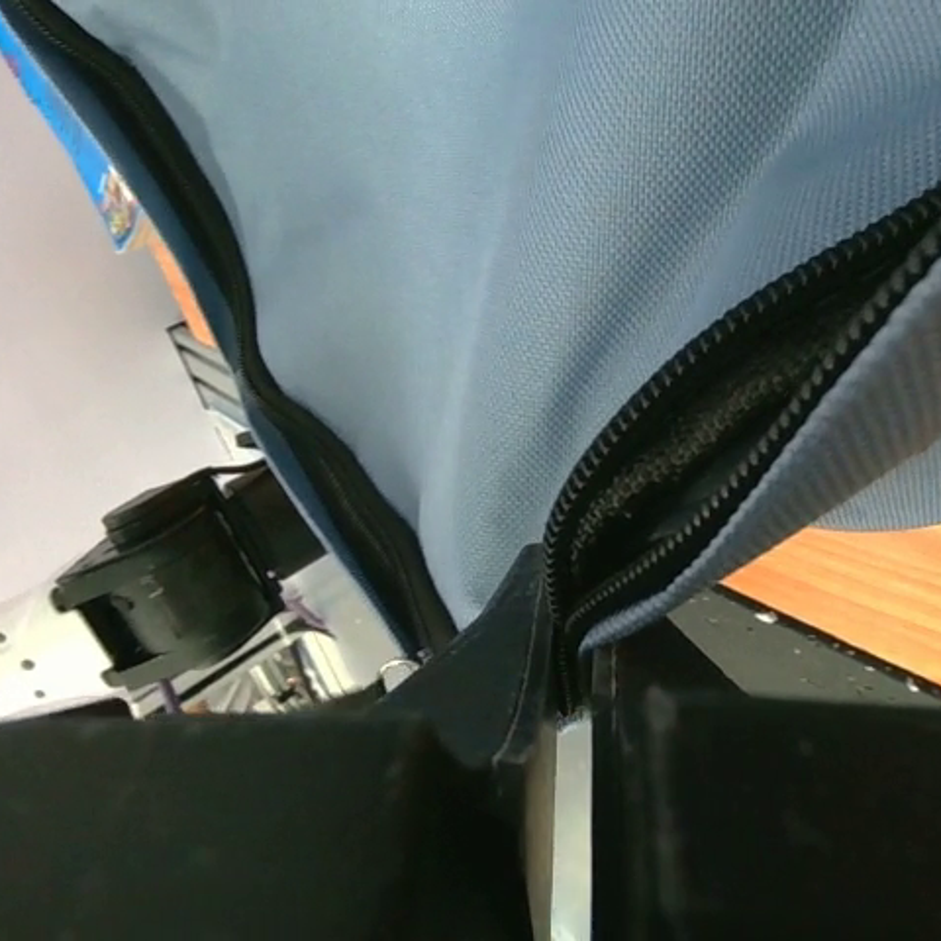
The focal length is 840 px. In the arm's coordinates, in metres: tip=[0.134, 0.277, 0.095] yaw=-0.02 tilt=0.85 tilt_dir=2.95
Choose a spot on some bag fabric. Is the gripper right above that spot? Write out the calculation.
Bag fabric: pixel (585, 151)
Going straight down, the gripper lands at: (829, 372)
Offset right in the picture ≈ -0.025 m
Offset up in the picture ≈ 0.058 m
Picture right, in the arm's axes = (cos(yaw), sin(yaw)) = (cos(-0.02), sin(-0.02)) = (1.000, -0.020)
Picture up, in the arm's axes = (-sin(yaw), cos(yaw)) = (0.020, 1.000)
Move = offset right * picture right + offset up * picture up = -0.025 * (1.000, -0.020) + 0.058 * (0.020, 1.000) = (-0.024, 0.059) m
Goal = tip + move = (0.134, 0.277) + (-0.024, 0.059) = (0.110, 0.336) m
Distance to move = sqrt((-0.024)^2 + 0.059^2) = 0.064 m
Lined up (within 0.02 m)? 0.064 >= 0.02, so no
